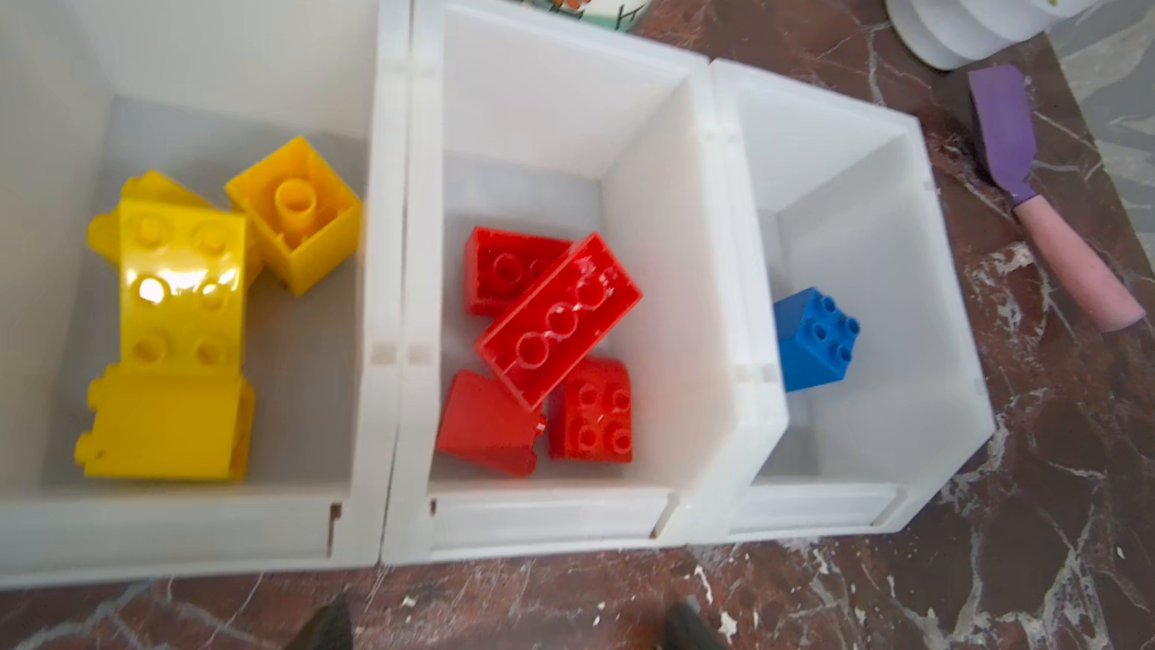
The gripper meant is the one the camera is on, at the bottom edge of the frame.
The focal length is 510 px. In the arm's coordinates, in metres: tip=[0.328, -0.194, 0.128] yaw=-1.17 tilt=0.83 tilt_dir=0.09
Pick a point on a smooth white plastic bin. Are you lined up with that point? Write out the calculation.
Smooth white plastic bin: at (125, 39)
Spot straight below the gripper: (408, 573)
Error right in the image ≈ -0.117 m
Error up in the image ≈ 0.171 m
Image right, in the arm's axes = (cos(yaw), sin(yaw)) = (cos(-1.17), sin(-1.17)) = (0.390, -0.921)
Image up, in the arm's axes = (-sin(yaw), cos(yaw)) = (0.921, 0.390)
Move = error right × image right + error up × image up = -0.117 × (0.390, -0.921) + 0.171 × (0.921, 0.390) = (0.112, 0.174) m
Target = tip + move = (0.328, -0.194) + (0.112, 0.174) = (0.440, -0.020) m
Length of the move = √(0.112² + 0.174²) = 0.207 m
Lined up (within 0.02 m)? 0.207 ≥ 0.02, so no
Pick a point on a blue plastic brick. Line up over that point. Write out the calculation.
Blue plastic brick: at (818, 334)
Spot straight below the gripper: (408, 573)
Error right in the image ≈ 0.182 m
Error up in the image ≈ 0.097 m
Image right, in the arm's axes = (cos(yaw), sin(yaw)) = (cos(-1.17), sin(-1.17)) = (0.390, -0.921)
Image up, in the arm's axes = (-sin(yaw), cos(yaw)) = (0.921, 0.390)
Move = error right × image right + error up × image up = 0.182 × (0.390, -0.921) + 0.097 × (0.921, 0.390) = (0.160, -0.130) m
Target = tip + move = (0.328, -0.194) + (0.160, -0.130) = (0.488, -0.324) m
Length of the move = √(0.160² + (-0.130)²) = 0.206 m
Already lined up (within 0.02 m)? 0.206 ≥ 0.02, so no
